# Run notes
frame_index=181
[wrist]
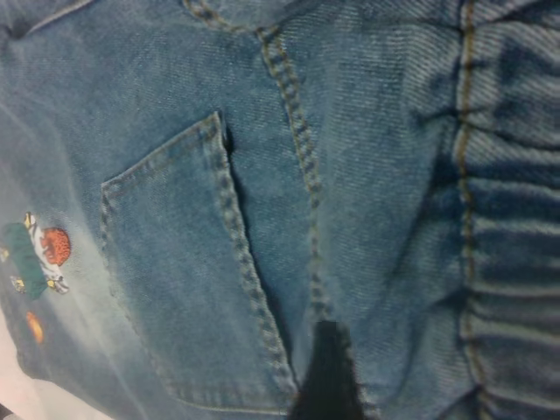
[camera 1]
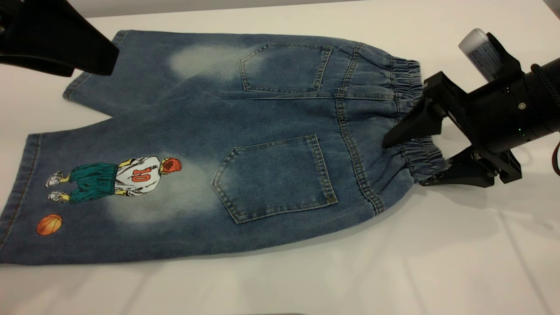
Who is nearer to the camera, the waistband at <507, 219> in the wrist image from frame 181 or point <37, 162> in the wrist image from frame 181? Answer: The waistband at <507, 219> in the wrist image from frame 181.
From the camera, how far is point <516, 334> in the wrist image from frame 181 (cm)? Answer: Around 12.9 centimeters.
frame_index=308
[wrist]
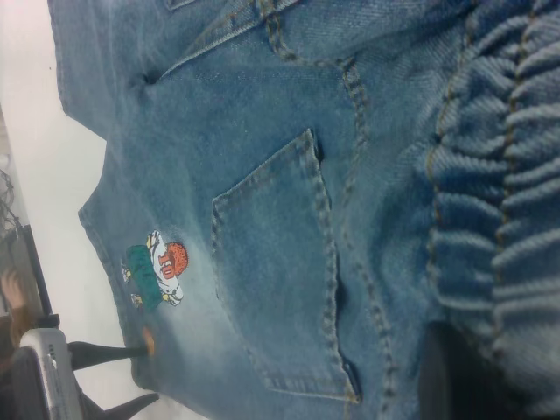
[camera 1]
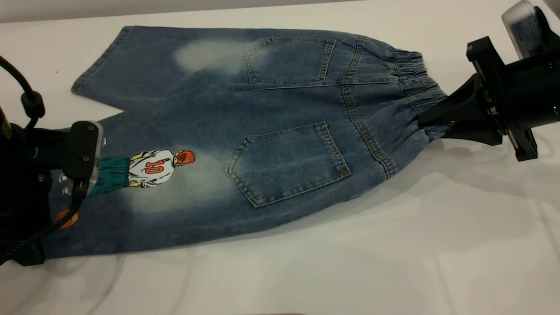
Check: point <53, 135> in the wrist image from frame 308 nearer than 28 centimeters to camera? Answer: No.
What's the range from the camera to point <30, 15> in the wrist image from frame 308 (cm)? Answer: Around 58.6 centimeters.
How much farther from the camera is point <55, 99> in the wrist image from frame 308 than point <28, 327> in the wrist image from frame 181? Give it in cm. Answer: 13.6 centimeters.
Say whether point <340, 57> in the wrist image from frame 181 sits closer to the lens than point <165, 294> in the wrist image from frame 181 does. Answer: Yes.
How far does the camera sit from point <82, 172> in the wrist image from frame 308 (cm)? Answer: Around 56.9 centimeters.
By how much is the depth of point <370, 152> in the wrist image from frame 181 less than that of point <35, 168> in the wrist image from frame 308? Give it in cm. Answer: 63.6 centimeters.
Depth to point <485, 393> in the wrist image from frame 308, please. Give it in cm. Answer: Around 9.2 centimeters.
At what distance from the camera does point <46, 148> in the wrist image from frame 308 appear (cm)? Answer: Around 68.1 centimeters.
